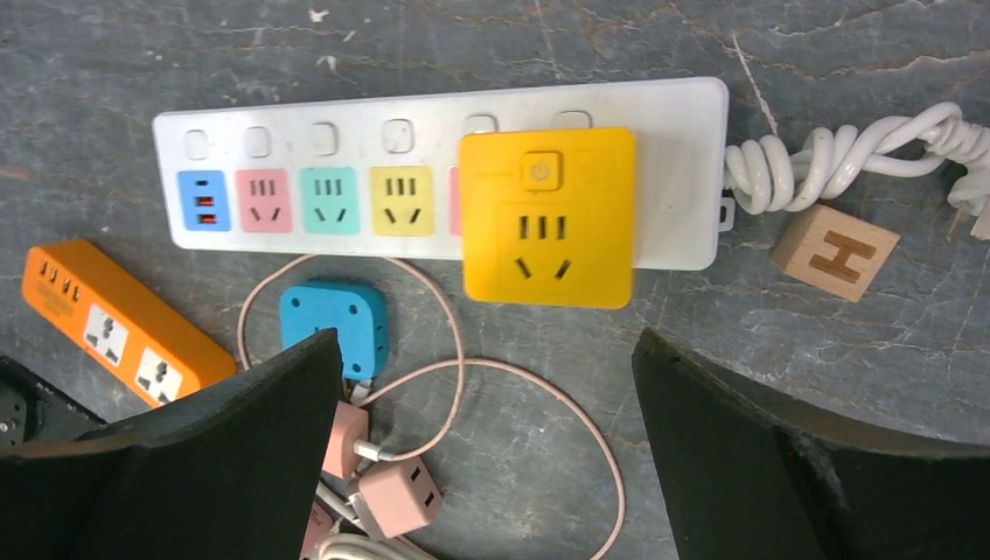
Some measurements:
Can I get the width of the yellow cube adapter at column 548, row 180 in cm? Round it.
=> About 6 centimeters
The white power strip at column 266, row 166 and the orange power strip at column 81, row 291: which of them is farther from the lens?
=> The orange power strip
